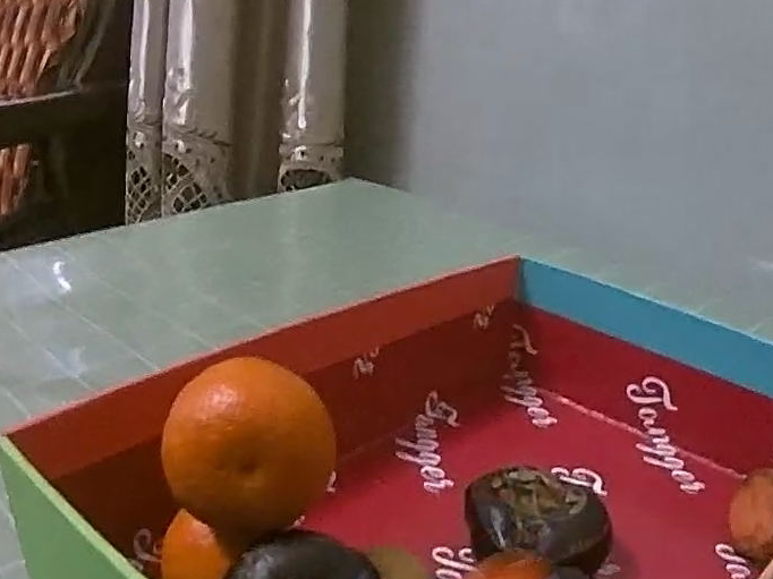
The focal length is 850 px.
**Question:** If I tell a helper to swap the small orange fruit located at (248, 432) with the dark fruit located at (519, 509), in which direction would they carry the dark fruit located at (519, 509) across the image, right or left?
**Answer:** Left

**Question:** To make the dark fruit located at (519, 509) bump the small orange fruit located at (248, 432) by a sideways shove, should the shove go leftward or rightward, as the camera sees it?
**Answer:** Leftward

